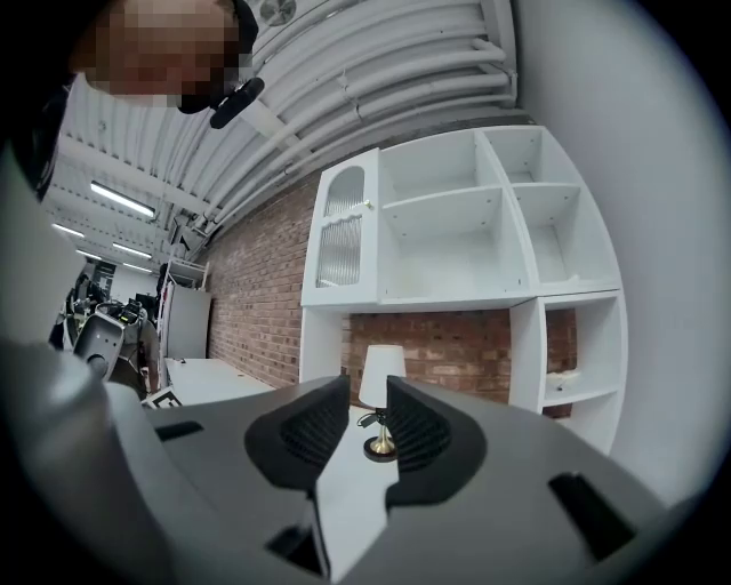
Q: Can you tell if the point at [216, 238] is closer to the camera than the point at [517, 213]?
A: Nope.
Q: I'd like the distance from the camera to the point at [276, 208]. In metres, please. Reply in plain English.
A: It's roughly 1.492 m from the lens.
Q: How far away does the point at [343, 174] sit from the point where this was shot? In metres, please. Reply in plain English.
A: The point at [343, 174] sits about 0.664 m away.
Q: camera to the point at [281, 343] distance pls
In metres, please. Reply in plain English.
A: The camera is 1.066 m from the point at [281, 343].
